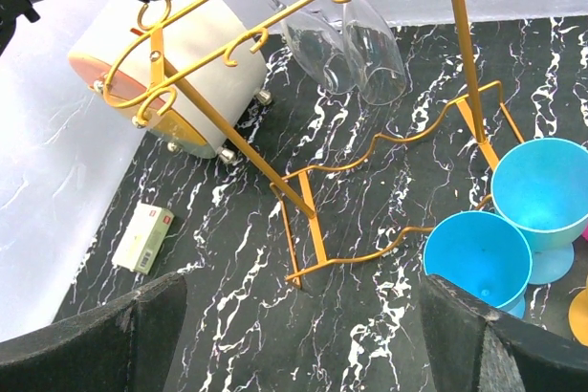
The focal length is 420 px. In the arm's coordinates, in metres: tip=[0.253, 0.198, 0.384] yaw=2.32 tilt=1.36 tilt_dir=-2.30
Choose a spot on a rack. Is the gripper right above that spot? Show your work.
Rack: at (159, 72)
Where the gripper would land: (453, 386)
Error right in the picture ≈ -0.133 m
Error up in the picture ≈ 0.195 m
Picture right, in the arm's axes = (cos(yaw), sin(yaw)) = (cos(2.32), sin(2.32)) = (-0.681, 0.732)
Picture up, in the arm's axes = (-sin(yaw), cos(yaw)) = (-0.732, -0.681)
Move = error right × picture right + error up × picture up = -0.133 × (-0.681, 0.732) + 0.195 × (-0.732, -0.681) = (-0.052, -0.230) m
Goal = tip + move = (0.253, 0.198) + (-0.052, -0.230) = (0.201, -0.032) m
Length of the move = √((-0.052)² + (-0.230)²) = 0.236 m
Lined up (within 0.02 m)? 0.236 ≥ 0.02, so no
